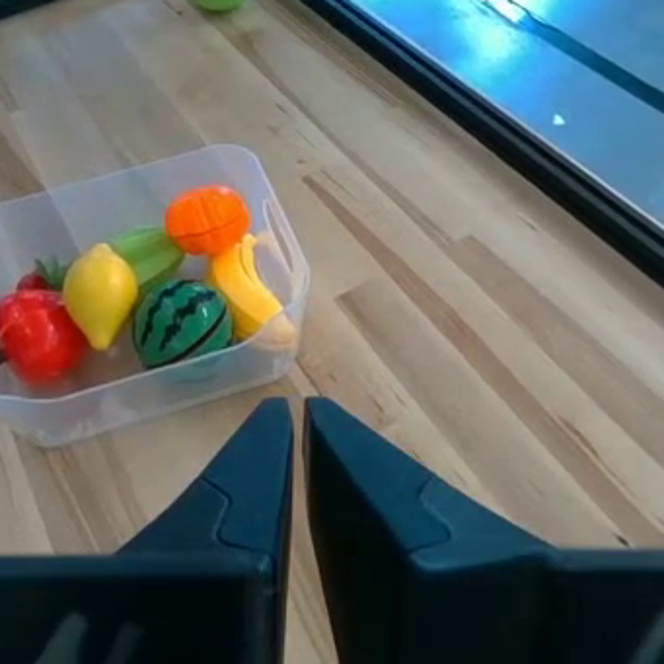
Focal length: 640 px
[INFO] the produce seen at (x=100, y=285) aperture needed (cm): 4.6
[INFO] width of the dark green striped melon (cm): 5.7
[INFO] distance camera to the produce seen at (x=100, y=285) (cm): 37.2
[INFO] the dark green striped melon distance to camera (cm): 36.4
